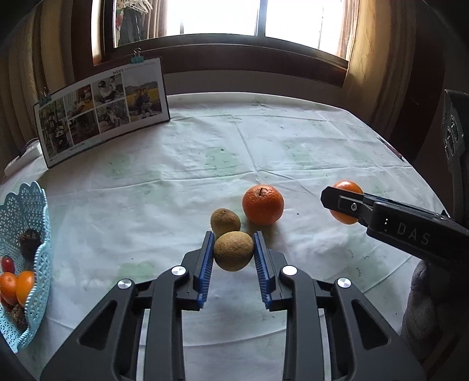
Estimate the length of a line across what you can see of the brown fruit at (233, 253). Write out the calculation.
Real size ≈ 2.6 cm
Endpoints: (233, 231), (233, 271)
Apparent size = 271 - 231 = 40 px
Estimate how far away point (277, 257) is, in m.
0.089
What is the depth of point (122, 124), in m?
0.284
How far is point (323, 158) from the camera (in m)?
0.263
